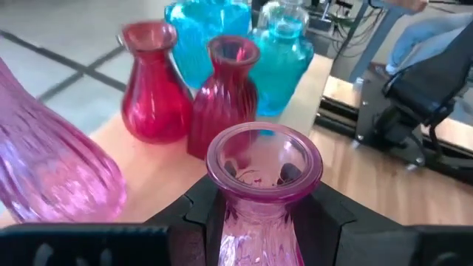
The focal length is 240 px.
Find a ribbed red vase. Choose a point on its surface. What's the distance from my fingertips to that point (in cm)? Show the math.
Where the fingertips would meet: at (260, 177), depth ≈ 11.0 cm
Ribbed red vase: at (225, 96), depth ≈ 17.6 cm
Ahead = object depth - fingertip depth = 17.6 - 11.0 = 6.6 cm
Right of the fingertips ≈ -2.0 cm
Down from the fingertips ≈ -4.7 cm
Distance = sqrt(ahead^2 + right^2 + down^2) = sqrt(6.6^2 + (-2.0)^2 + (-4.7)^2) = 8.3 cm
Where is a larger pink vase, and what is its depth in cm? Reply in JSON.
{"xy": [51, 170], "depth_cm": 13.0}
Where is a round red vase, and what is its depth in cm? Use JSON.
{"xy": [151, 84], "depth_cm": 19.2}
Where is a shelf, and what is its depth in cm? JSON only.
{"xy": [166, 166], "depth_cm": 22.0}
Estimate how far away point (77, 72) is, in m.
1.77
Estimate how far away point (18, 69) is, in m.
1.70
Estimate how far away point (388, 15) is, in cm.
117.2
